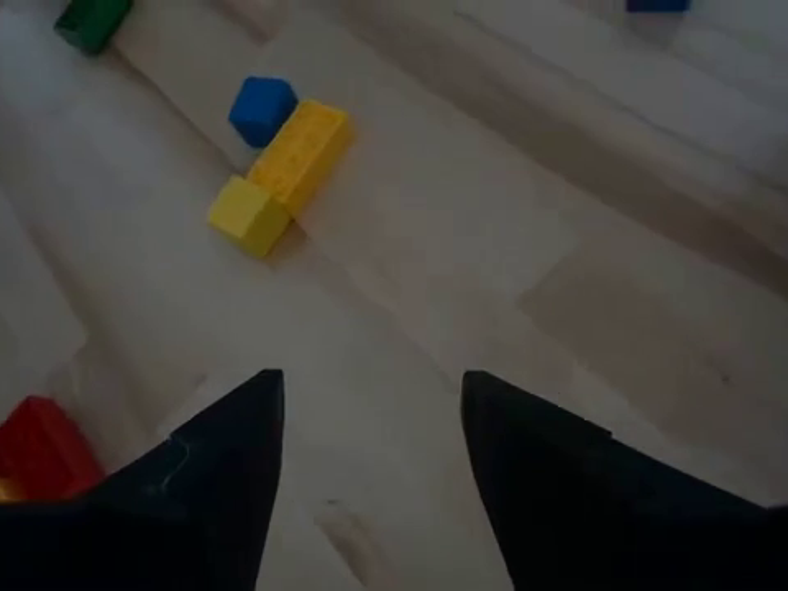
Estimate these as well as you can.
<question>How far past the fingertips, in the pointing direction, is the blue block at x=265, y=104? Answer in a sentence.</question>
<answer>Measured along the approach axis, the fingertips are short of the blue block at x=265, y=104 by 229mm.</answer>
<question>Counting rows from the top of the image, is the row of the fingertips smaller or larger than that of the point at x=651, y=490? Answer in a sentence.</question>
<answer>The row number is smaller for the fingertips.</answer>
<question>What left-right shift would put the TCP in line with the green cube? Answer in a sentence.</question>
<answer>In the left-right direction, the green cube is displaced from the claw by 200mm left.</answer>
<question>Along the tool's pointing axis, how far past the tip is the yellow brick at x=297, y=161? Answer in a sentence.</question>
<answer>In the pointing direction, the distance still to close between the jaws and the yellow brick at x=297, y=161 is 207mm.</answer>
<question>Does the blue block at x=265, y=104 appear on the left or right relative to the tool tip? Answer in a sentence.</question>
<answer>To reach the blue block at x=265, y=104, the hand has to go left.</answer>
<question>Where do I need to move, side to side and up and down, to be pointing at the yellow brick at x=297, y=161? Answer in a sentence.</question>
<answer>Aiming the tool tip at the yellow brick at x=297, y=161 without moving forward requires 27mm left and 23mm up.</answer>
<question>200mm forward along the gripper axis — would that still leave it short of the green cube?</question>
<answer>yes</answer>
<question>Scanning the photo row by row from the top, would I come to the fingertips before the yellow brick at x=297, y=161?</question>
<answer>No.</answer>
